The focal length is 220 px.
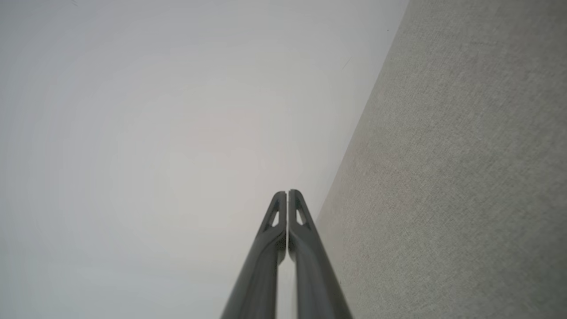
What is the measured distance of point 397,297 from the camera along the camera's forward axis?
0.211 m

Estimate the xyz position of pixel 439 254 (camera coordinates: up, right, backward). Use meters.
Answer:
(-0.079, 0.128, -0.173)

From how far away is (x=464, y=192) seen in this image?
0.160 m

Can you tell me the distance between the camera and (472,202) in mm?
152

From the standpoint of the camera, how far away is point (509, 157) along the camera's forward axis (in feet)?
0.435

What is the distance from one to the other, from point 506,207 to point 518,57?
0.099 meters

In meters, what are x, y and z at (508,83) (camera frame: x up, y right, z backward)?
(0.051, 0.152, -0.139)

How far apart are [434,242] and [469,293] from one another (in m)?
0.042

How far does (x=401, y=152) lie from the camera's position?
0.796 ft

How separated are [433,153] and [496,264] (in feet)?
0.319

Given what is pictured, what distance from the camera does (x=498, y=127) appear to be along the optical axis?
14.2 cm

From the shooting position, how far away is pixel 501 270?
12.8 cm

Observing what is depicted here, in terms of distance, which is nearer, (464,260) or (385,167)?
(464,260)

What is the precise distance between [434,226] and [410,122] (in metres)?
0.112

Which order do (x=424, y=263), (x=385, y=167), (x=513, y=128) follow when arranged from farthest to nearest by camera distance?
(x=385, y=167)
(x=424, y=263)
(x=513, y=128)

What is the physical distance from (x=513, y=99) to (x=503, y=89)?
0.011 m

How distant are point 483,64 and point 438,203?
11.4 centimetres

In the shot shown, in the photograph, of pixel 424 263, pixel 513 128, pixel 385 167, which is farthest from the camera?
pixel 385 167

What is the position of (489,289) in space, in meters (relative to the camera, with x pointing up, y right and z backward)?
(-0.085, 0.134, -0.132)

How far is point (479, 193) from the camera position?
14.8 cm

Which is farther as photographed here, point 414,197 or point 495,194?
point 414,197

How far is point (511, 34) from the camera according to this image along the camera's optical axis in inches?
5.49

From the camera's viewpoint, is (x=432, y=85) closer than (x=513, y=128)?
No
